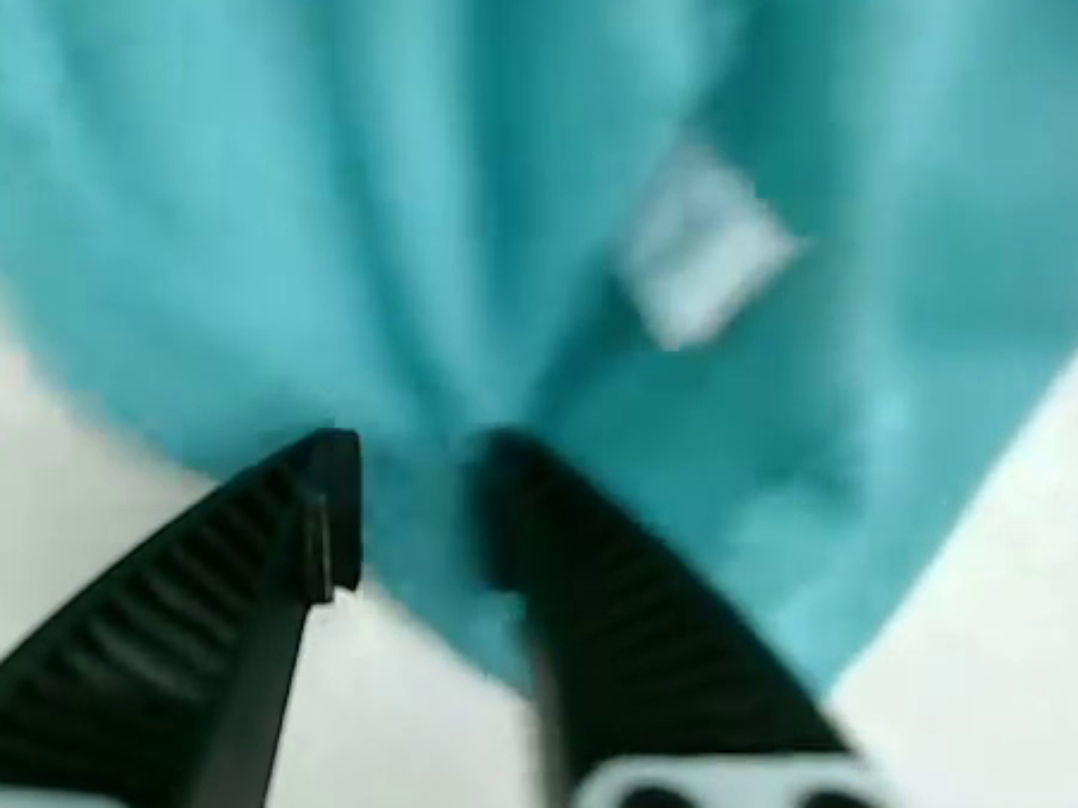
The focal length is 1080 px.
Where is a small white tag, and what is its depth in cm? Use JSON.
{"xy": [696, 254], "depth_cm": 12.6}
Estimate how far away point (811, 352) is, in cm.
12.7
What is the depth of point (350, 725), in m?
0.15
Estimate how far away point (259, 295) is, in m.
0.13
